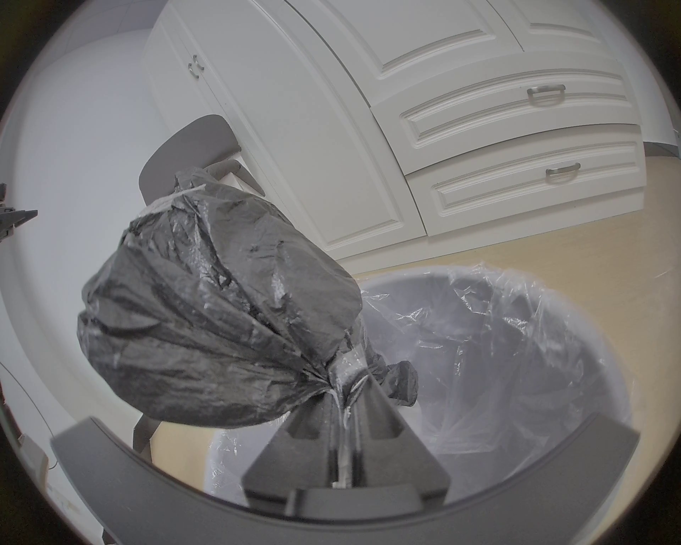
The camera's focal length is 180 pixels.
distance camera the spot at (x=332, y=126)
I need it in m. around 0.394 m
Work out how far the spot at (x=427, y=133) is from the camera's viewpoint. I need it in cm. around 32.1 cm
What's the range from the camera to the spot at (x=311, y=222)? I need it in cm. around 62.1 cm
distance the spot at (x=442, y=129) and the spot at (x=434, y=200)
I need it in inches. around 6.8 in
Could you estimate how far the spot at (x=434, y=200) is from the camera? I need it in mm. around 420 mm
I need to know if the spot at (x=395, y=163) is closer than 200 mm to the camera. no
